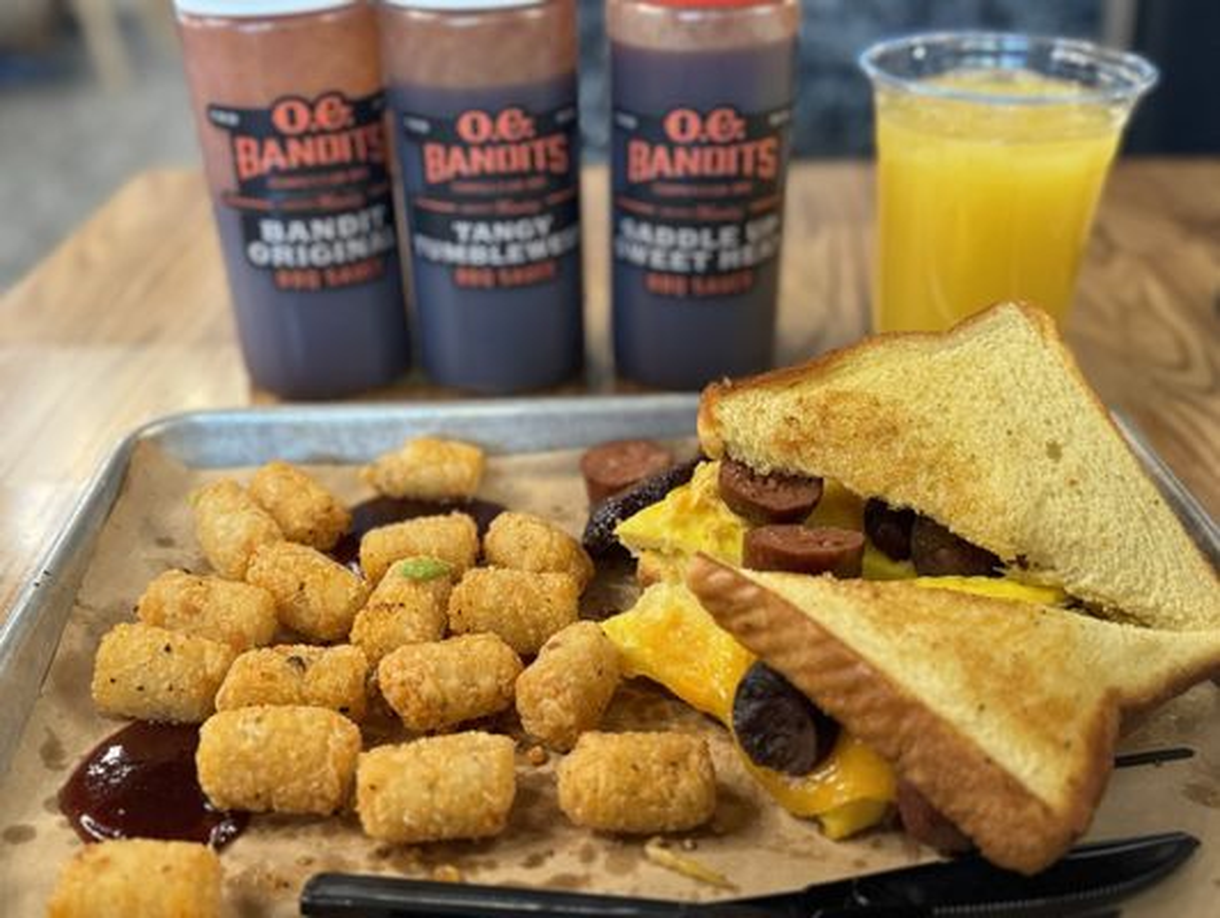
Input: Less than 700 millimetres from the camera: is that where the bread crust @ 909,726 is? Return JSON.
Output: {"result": true}
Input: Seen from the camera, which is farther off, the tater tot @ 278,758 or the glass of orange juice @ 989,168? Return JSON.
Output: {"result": "glass of orange juice"}
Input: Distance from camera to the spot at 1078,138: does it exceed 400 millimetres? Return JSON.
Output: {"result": true}
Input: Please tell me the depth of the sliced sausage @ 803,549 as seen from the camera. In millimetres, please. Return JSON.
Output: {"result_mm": 445}
